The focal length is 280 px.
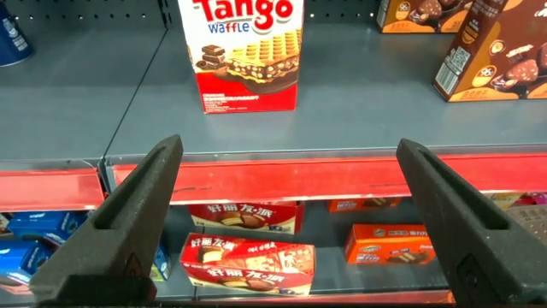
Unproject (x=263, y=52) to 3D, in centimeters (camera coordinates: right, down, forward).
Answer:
(-0.7, -8.4, 23.1)

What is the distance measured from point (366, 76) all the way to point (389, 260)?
404 millimetres

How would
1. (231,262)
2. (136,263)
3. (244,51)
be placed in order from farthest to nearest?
(231,262), (244,51), (136,263)

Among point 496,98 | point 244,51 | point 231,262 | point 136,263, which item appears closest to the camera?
point 136,263

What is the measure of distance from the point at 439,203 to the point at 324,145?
0.160 meters

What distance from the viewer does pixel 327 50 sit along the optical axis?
14.59 inches

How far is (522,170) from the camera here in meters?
0.254

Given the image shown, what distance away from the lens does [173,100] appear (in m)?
0.290

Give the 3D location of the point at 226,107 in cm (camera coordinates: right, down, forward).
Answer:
(-4.3, -4.4, 26.7)

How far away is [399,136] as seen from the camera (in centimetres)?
25.8

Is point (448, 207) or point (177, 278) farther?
point (177, 278)

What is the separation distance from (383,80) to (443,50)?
135 millimetres

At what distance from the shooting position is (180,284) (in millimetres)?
540

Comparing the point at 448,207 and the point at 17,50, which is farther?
the point at 17,50

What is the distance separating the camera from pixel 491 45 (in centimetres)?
25.5

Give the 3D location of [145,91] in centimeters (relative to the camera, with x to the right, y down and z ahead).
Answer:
(-13.6, -6.6, 29.9)

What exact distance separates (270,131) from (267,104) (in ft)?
0.097

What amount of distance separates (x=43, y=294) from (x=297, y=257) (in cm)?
44.5

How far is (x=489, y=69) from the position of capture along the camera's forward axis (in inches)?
10.72

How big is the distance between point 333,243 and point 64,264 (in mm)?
586

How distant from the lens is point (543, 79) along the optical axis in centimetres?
28.5

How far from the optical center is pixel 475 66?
0.882ft

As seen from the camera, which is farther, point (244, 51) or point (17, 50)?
point (17, 50)
